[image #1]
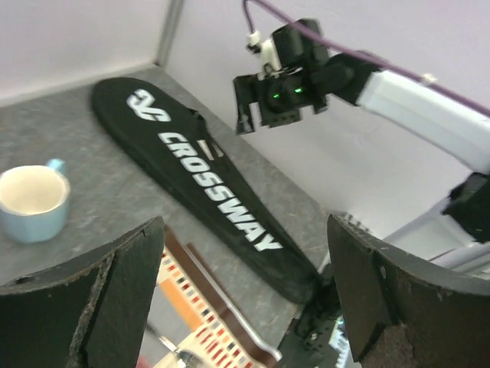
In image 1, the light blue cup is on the left.
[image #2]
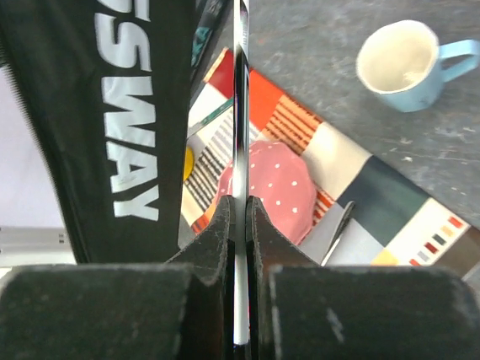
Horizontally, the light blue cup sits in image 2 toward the right.
